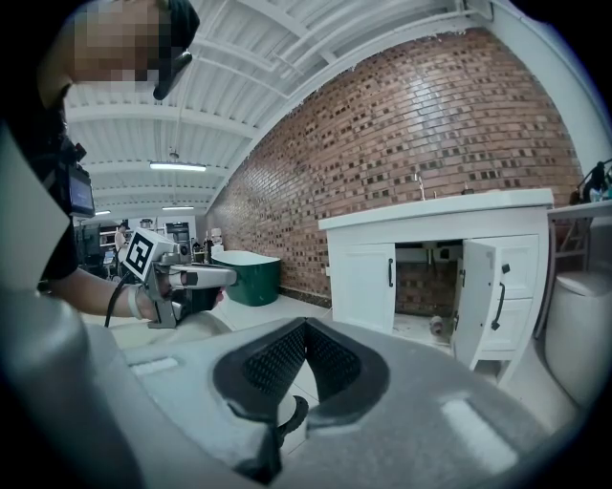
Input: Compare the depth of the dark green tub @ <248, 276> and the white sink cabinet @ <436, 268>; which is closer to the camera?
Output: The white sink cabinet sits closer.
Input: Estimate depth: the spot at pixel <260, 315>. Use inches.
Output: Its depth is about 54.5 inches.
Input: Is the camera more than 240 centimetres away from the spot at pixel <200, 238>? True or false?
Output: True
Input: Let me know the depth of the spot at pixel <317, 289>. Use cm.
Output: Roughly 149.4 centimetres.
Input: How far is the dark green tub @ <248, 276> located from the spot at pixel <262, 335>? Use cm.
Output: Straight line: 166.2 centimetres.
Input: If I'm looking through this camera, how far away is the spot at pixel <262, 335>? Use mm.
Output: Somewhere near 79 millimetres.
